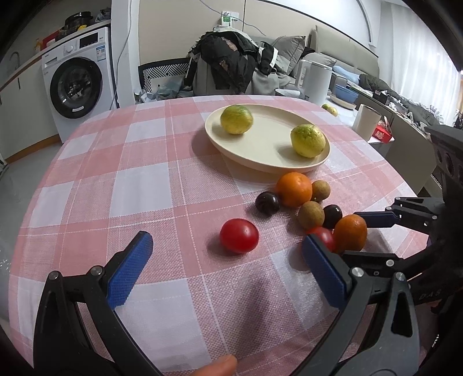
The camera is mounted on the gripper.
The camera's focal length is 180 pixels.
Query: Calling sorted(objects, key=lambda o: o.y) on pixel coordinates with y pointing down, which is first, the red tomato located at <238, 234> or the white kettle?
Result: The white kettle.
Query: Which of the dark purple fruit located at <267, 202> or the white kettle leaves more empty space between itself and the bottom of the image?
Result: The white kettle.
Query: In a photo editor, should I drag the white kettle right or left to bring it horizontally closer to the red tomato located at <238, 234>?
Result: Left.
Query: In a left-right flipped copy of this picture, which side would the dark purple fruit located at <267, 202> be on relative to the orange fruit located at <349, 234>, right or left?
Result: Right.
